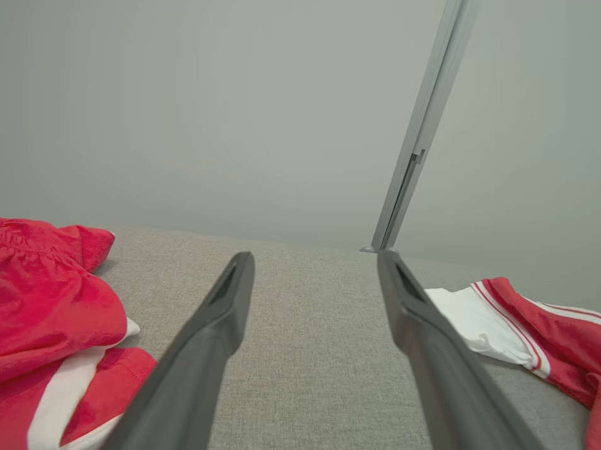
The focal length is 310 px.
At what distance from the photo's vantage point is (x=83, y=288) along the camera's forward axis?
24.5 centimetres

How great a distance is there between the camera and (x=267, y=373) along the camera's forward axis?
0.240 metres

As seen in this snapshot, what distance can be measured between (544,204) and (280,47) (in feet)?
2.472

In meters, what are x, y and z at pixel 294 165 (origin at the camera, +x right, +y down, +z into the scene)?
(-0.013, -0.129, 0.672)

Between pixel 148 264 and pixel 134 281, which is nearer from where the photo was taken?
pixel 134 281

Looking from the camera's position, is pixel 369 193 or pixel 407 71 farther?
pixel 369 193

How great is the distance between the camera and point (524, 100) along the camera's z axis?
25.50 inches

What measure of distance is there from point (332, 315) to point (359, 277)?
0.312 ft

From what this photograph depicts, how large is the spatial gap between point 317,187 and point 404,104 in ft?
0.836

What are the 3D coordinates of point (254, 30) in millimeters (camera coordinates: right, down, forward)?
(-82, -352, 555)

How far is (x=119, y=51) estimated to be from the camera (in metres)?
0.554

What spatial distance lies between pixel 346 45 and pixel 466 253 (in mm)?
606

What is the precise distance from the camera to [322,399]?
0.227m

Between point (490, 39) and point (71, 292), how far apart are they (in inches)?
31.05

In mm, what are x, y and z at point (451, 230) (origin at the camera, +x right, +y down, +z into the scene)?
(393, 14, 786)

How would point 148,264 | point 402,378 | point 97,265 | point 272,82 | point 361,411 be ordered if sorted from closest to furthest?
point 361,411 < point 402,378 < point 97,265 < point 148,264 < point 272,82

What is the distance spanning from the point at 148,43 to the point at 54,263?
47.5 centimetres

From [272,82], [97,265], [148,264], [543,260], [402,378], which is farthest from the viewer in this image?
[543,260]

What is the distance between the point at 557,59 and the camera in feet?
1.999

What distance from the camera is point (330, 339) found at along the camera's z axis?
28.1 cm

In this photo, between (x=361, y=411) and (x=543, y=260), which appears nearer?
(x=361, y=411)

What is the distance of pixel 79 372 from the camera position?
19.8cm

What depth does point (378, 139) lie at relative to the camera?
661 mm
